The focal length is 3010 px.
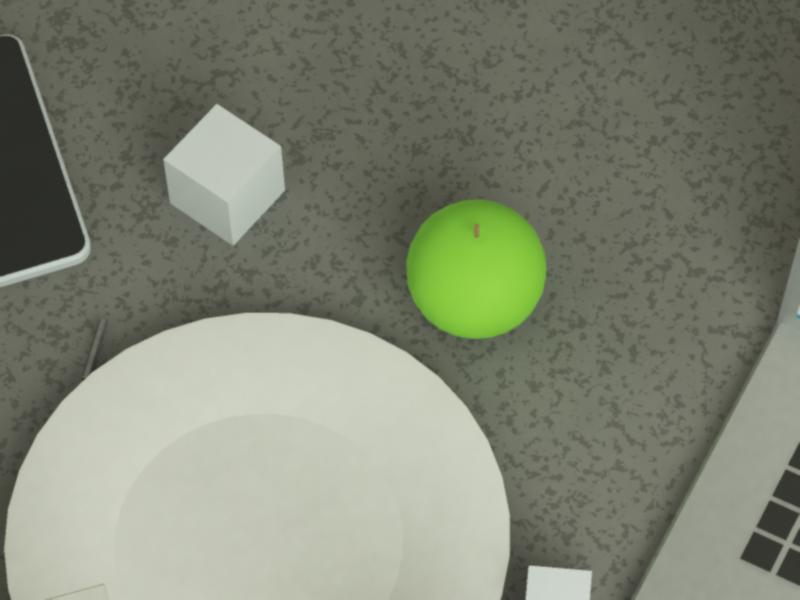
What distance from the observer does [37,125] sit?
1.593 metres

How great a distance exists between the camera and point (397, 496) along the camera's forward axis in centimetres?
148.6

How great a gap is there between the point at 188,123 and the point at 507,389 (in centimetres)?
23.2

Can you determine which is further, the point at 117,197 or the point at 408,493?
the point at 117,197

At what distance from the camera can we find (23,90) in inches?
63.17

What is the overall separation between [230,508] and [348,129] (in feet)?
0.759

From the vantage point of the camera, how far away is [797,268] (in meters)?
1.490

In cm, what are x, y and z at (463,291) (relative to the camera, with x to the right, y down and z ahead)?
(3.1, -0.4, 148.6)

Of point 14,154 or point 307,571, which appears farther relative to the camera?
point 14,154

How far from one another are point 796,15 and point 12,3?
42.6cm

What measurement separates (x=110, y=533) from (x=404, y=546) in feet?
0.474

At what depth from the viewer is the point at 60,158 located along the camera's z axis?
1.584 metres

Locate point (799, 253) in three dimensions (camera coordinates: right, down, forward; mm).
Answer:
(197, -23, 1482)

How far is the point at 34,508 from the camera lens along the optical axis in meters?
1.476

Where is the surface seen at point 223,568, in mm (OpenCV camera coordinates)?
(-86, 131, 1469)

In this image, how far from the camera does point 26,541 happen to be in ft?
4.813

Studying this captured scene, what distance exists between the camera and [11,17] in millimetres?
1638

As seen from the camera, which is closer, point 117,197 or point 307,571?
point 307,571

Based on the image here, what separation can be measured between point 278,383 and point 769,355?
24.7 cm

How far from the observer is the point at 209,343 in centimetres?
152.1

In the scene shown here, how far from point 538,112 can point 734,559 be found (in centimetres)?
28.2
